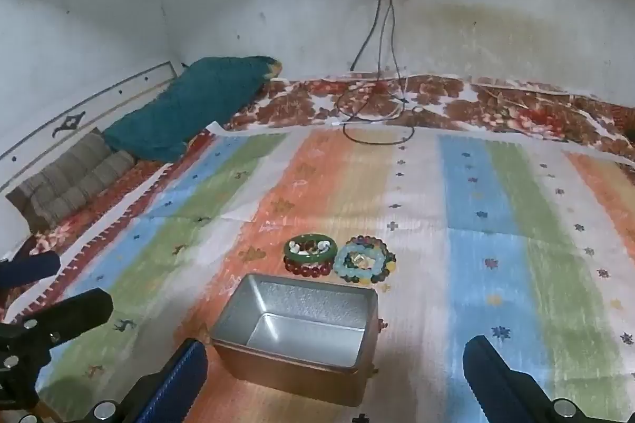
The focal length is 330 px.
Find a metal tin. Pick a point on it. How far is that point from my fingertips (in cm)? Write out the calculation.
Where the fingertips would meet: pixel (343, 344), depth ≈ 12.9 cm
Metal tin: pixel (299, 336), depth ≈ 34.2 cm
Forward = object depth - fingertip depth = 34.2 - 12.9 = 21.3 cm
Right of the fingertips ≈ -4.6 cm
Down from the fingertips ≈ 5.2 cm
Total distance = √(forward² + right² + down²) = √(21.3² + (-4.6)² + 5.2²) = 22.4 cm
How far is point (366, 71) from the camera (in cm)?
101.9
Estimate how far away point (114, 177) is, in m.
0.735
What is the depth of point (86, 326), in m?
0.115
